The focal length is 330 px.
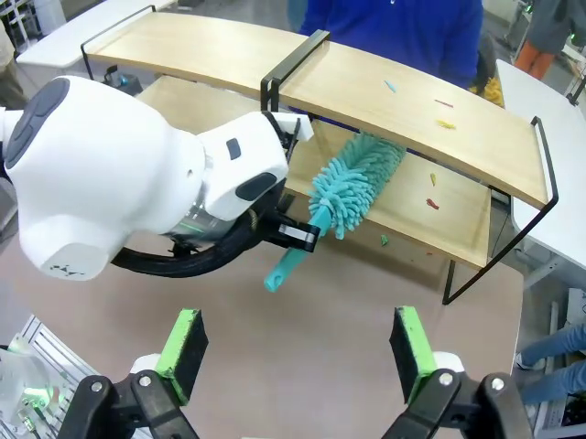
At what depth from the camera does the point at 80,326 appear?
0.548 meters

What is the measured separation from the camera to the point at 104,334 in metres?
0.548

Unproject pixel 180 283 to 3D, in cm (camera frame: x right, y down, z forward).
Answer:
(-22.1, 11.1, 62.1)

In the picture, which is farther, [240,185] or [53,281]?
[53,281]

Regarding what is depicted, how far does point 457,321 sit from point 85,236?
665 millimetres

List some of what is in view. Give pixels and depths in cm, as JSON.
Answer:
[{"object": "table", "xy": [366, 303], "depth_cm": 62.5}, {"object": "shelves", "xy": [385, 101], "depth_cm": 41.9}, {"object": "teal duster", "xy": [357, 183], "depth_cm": 47.3}]

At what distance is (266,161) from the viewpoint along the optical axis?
0.237 meters

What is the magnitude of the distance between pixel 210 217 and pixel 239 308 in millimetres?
391

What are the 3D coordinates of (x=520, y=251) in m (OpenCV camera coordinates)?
(1.369, 0.149, 1.670)

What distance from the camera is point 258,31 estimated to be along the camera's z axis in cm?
51.9

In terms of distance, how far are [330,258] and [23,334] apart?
0.697 meters

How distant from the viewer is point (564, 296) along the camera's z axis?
5.100 feet

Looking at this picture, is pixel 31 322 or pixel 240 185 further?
pixel 31 322

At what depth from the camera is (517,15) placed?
10.390 feet

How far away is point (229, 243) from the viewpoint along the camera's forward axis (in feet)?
0.926

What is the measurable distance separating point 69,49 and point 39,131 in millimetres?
1558

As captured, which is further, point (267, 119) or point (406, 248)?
point (406, 248)

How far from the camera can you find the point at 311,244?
0.340m
